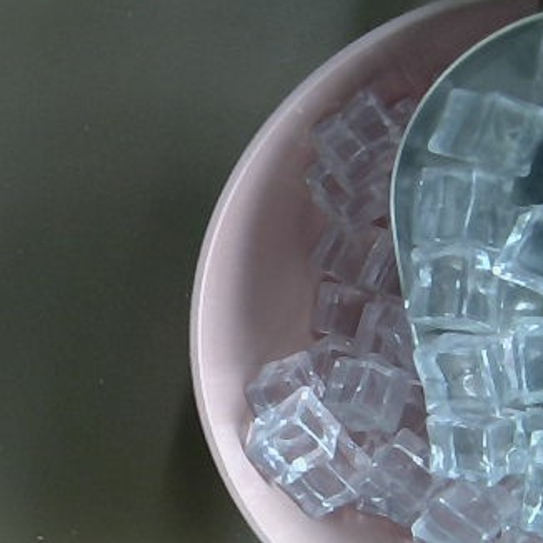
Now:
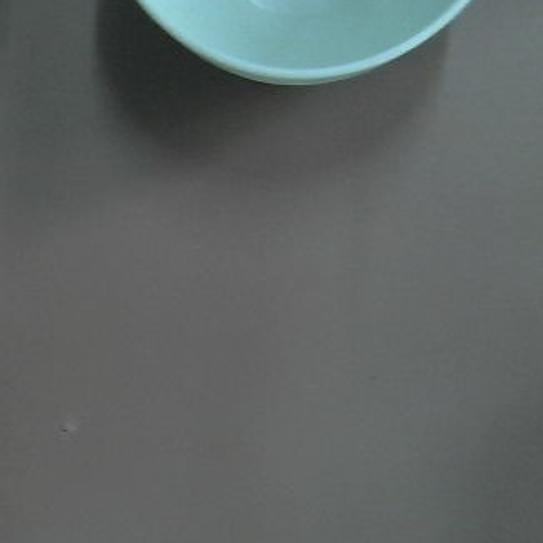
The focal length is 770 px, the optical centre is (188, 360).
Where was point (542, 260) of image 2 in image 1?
[48, 80]
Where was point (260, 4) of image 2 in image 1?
out of view
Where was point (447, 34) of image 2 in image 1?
out of view
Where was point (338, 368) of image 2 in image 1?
out of view
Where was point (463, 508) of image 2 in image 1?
out of view
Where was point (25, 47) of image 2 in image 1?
out of view
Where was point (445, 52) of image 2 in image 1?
out of view
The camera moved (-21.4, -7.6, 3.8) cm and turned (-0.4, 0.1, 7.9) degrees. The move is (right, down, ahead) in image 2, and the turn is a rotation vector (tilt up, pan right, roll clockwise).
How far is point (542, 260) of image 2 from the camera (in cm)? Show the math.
In image 1: (48, 80)
Lens distortion: small
Corrected for the turn = (48, 80) rotated by (0.4, -0.1, -7.9) degrees = (9, 96)
Disparity in x = 9 - 542 = -533 px
Pixels from centre = 9 - 188 = -179 px
Depth = (focal length * move right - pixels from centre * move ahead) / disparity = (770 * (-21.4) - (-179) * 3.8) / (-533) = (-16478 - (-680.2)) / (-533) = -15797.8 / (-533) = 29.6 cm
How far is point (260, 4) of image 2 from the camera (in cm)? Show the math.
In image 1: out of view, so can't triangulate
Estimated depth ~ 29.5 cm
